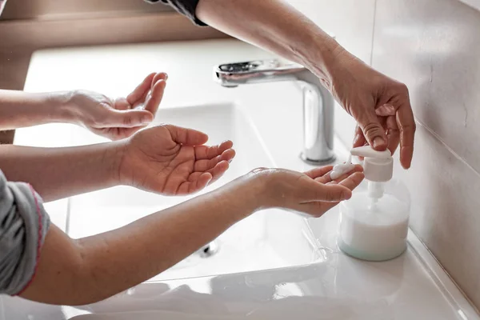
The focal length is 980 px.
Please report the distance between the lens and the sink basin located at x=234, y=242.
The camera sees the sink basin located at x=234, y=242 at a depth of 145.0 cm.
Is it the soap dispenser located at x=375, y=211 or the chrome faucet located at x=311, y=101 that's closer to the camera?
When the soap dispenser located at x=375, y=211 and the chrome faucet located at x=311, y=101 are compared by distance to the camera, the closer is the soap dispenser.
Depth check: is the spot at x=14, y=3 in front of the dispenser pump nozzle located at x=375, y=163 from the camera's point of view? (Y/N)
N
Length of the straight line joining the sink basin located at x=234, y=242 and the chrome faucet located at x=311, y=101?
The distance of the sink basin located at x=234, y=242 from the chrome faucet located at x=311, y=101 is about 24.1 cm.
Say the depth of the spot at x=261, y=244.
From where the picture was taken, the spot at x=261, y=244 is about 140.7 cm away.
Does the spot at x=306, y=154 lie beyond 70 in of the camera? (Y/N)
N
